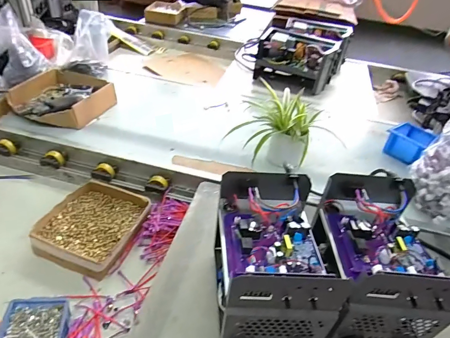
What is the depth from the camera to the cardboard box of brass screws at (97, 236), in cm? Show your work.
Opposite edges: (43, 215), (127, 252)
True span across the line of sight ≈ 20.6 cm
Apparent span = √((127 − 43)² + (252 − 215)²) = 92 px
Focal length ≈ 330 px
Depth = focal length × true span / apparent span = 330 × 20.6 / 92 = 73.9 cm
